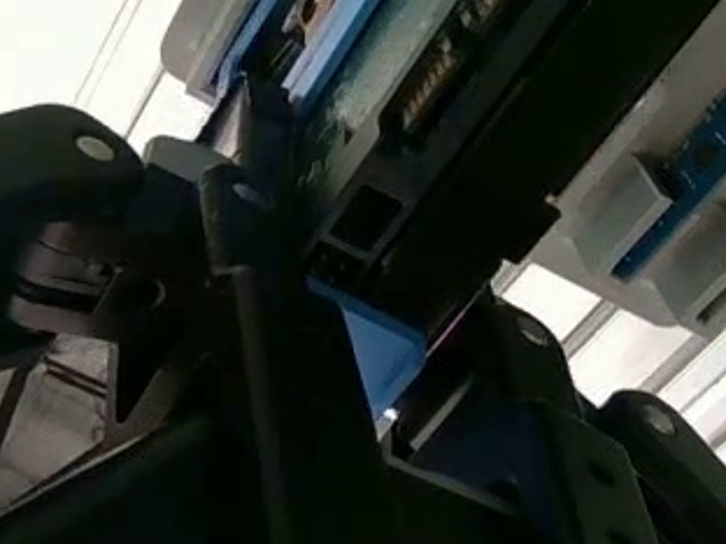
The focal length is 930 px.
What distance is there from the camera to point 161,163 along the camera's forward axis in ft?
0.39

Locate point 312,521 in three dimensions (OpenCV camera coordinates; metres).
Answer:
(-0.004, 0.019, 0.072)

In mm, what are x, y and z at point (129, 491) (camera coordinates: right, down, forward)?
(-19, 18, 74)

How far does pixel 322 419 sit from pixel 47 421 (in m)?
1.47

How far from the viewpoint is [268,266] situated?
101mm

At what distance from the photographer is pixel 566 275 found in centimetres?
32.6

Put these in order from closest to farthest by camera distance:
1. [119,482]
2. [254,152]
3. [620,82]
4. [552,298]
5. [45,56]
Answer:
[119,482], [620,82], [254,152], [45,56], [552,298]

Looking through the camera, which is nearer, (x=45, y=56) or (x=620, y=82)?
(x=620, y=82)

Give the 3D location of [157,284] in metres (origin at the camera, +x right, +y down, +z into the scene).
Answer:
(-0.025, 0.002, 0.108)

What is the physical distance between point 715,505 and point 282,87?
0.09m

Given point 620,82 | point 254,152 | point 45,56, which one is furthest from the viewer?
point 45,56

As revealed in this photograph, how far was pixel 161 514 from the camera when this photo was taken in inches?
2.89

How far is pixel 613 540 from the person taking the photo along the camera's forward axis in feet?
0.30

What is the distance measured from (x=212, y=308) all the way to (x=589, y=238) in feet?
0.76

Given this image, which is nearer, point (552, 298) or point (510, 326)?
point (510, 326)

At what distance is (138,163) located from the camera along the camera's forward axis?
0.11 meters

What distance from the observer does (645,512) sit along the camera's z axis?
0.10 meters

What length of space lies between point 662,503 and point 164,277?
2.56 inches

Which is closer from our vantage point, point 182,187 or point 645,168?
point 182,187

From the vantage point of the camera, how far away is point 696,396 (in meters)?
0.37

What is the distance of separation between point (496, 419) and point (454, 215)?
2.5 centimetres

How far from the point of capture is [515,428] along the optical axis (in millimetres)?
108
